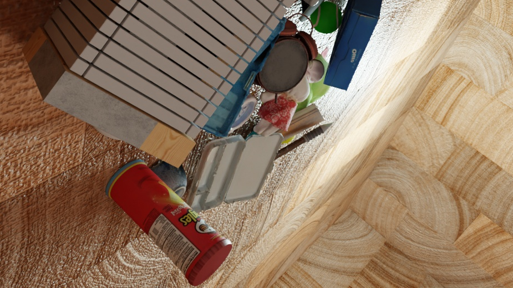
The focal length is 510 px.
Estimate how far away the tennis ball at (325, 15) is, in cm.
103.3
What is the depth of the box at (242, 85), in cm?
78.2
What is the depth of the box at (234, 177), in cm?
107.1
